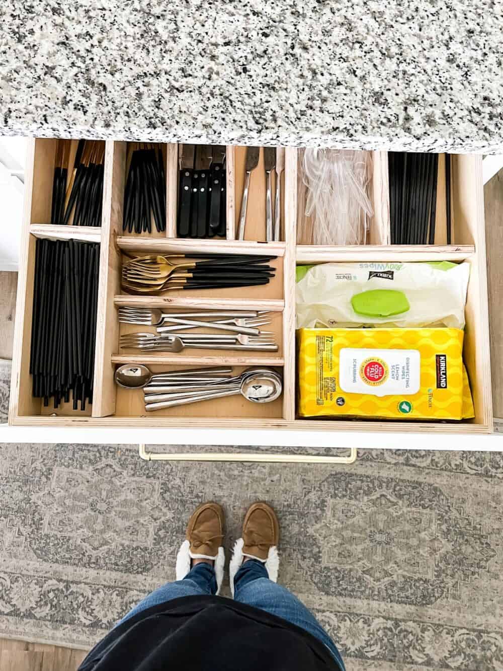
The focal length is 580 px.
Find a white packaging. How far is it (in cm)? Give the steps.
Location: (407, 278)
Edges: (296, 296), (465, 292)
Span in the image = √((465 − 296)² + (296 − 292)²) = 169 px
Physical span ≈ 22.7 cm
Depth = focal length × physical span / span in the image = 580 × 22.7 / 169 = 77.9 cm
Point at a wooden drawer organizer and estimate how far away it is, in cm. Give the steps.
Location: (250, 296)
Edges: (19, 303), (485, 286)
Span in the image = √((485 − 19)² + (303 − 286)²) = 466 px
Physical span ≈ 60.1 cm
Depth = focal length × physical span / span in the image = 580 × 60.1 / 466 = 74.8 cm
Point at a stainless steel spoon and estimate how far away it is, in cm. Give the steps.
Location: (247, 388)
Edges: (145, 408), (281, 384)
Span in the image = √((281 − 145)² + (408 − 384)²) = 138 px
Physical span ≈ 18.2 cm
Depth = focal length × physical span / span in the image = 580 × 18.2 / 138 = 76.5 cm
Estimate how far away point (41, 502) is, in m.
0.957
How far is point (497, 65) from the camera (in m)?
0.372
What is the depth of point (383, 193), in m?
0.755
